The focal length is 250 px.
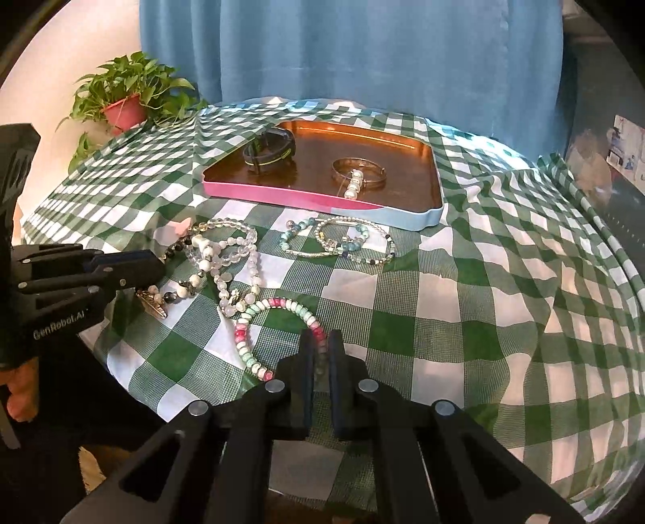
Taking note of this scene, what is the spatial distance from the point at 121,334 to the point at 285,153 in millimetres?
247

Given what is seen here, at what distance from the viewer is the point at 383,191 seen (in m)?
0.243

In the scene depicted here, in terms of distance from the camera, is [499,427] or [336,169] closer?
[499,427]

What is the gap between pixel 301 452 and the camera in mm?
86

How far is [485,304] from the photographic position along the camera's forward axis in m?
0.136

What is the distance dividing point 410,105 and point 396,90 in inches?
1.85

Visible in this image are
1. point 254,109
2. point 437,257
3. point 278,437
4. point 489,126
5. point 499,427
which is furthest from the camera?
point 254,109

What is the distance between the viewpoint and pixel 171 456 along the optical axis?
0.044 m

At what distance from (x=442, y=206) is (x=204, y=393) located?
0.708 ft

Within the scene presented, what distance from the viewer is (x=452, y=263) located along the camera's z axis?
160 millimetres

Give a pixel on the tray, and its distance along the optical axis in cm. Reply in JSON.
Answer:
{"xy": [282, 196], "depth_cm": 20.6}

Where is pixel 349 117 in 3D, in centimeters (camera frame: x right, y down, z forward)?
(6.0, -33.0, 44.6)

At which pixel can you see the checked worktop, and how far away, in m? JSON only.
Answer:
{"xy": [484, 323], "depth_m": 0.127}

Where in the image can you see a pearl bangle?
(357,174)

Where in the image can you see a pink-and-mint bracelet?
[278,303]

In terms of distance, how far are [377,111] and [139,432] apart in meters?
0.637

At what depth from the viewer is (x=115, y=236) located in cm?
18.7

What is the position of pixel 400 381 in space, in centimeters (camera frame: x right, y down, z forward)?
(4.0, 5.4, 11.1)

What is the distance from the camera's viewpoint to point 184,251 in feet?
0.569

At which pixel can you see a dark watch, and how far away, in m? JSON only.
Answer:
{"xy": [269, 150], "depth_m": 0.275}

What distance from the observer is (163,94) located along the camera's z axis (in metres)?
0.474

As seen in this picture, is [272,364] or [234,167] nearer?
[272,364]
